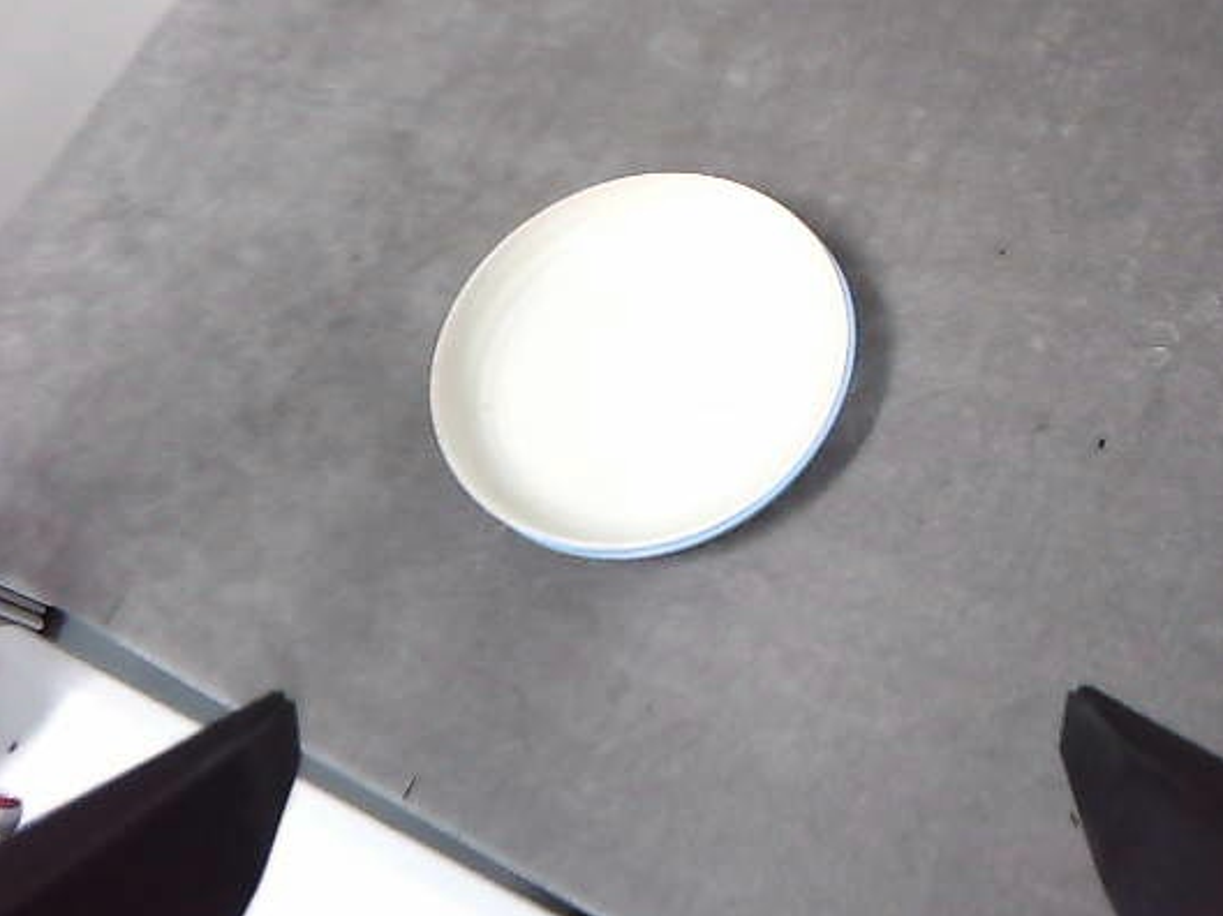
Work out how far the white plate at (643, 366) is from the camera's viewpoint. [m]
Approximately 0.504 m.
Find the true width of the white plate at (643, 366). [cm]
Approximately 19.6 cm.
